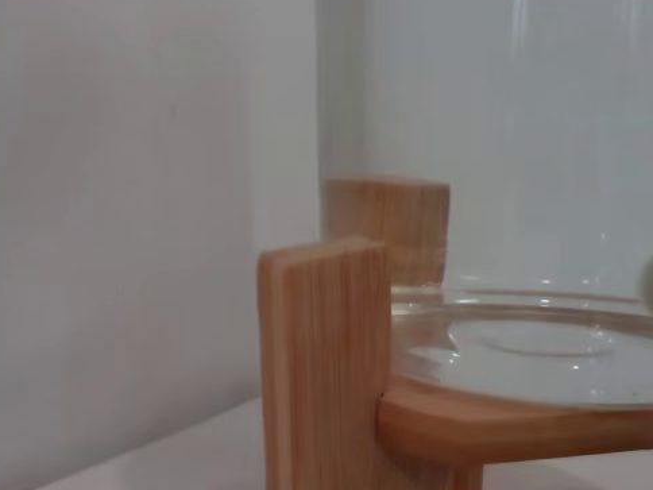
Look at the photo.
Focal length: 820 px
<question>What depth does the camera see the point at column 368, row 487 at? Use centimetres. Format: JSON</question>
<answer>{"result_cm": 22.0}</answer>
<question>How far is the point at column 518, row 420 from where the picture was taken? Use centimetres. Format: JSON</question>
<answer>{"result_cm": 20.1}</answer>
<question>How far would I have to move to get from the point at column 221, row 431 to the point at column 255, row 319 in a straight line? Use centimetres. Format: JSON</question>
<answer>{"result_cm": 6.9}</answer>
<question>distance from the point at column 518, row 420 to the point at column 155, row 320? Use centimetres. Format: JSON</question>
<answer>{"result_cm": 25.3}</answer>
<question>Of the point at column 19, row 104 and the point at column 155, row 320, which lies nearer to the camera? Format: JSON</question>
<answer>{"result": "point at column 19, row 104"}</answer>
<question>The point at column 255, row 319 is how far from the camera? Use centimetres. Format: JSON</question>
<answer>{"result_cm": 46.5}</answer>
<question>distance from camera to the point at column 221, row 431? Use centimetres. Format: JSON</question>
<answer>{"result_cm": 42.5}</answer>
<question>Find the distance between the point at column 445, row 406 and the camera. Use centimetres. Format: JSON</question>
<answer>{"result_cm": 20.8}</answer>
